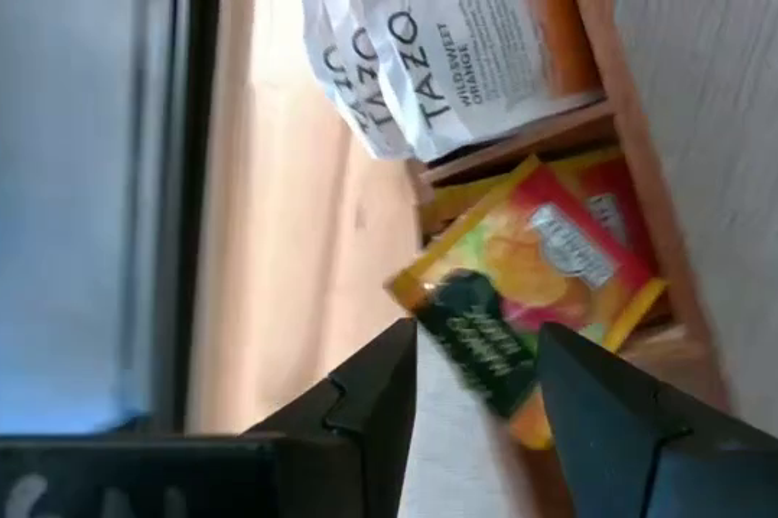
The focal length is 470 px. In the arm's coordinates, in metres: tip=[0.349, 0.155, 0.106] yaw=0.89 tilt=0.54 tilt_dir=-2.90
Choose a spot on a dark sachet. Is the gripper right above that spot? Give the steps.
Dark sachet: at (477, 344)
Where the gripper would land: (521, 328)
Gap right in the image ≈ -0.012 m
Gap up in the image ≈ -0.004 m
Image right, in the arm's axes = (cos(yaw), sin(yaw)) = (cos(0.89), sin(0.89)) = (0.629, 0.777)
Image up, in the arm's axes = (-sin(yaw), cos(yaw)) = (-0.777, 0.629)
Move = gap right * image right + gap up * image up = -0.012 * (0.629, 0.777) + (-0.004) * (-0.777, 0.629) = (-0.004, -0.012) m
New position = tip + move = (0.349, 0.155) + (-0.004, -0.012) = (0.345, 0.143) m
Length of the move = sqrt((-0.004)^2 + (-0.012)^2) = 0.013 m
Lined up (within 0.02 m)? 0.013 < 0.02, so yes
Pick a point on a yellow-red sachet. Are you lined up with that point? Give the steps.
Yellow-red sachet: at (556, 251)
Where the gripper would land: (521, 328)
Gap right in the image ≈ 0.008 m
Gap up in the image ≈ 0.022 m
Image right, in the arm's axes = (cos(yaw), sin(yaw)) = (cos(0.89), sin(0.89)) = (0.629, 0.777)
Image up, in the arm's axes = (-sin(yaw), cos(yaw)) = (-0.777, 0.629)
Move = gap right * image right + gap up * image up = 0.008 * (0.629, 0.777) + 0.022 * (-0.777, 0.629) = (-0.012, 0.020) m
New position = tip + move = (0.349, 0.155) + (-0.012, 0.020) = (0.337, 0.175) m
Length of the move = sqrt((-0.012)^2 + 0.020^2) = 0.023 m
Lined up (within 0.02 m)? 0.023 >= 0.02, so no
